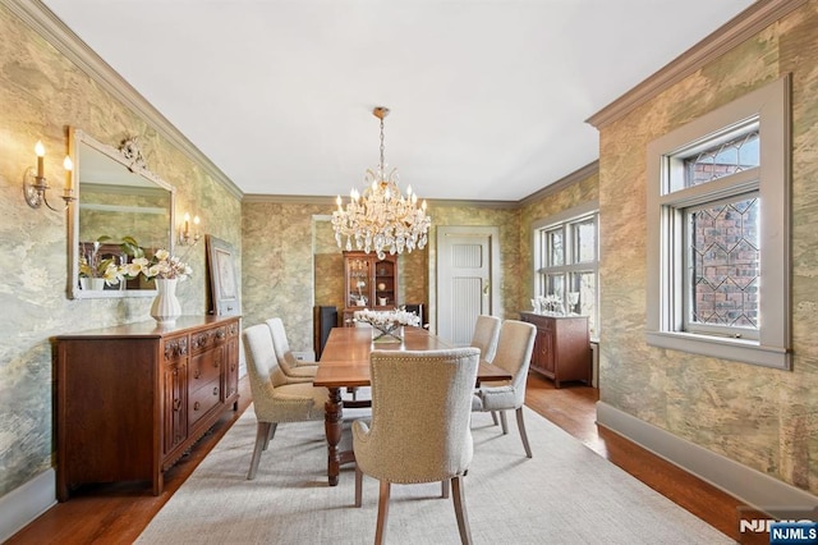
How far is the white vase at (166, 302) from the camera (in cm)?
294.9
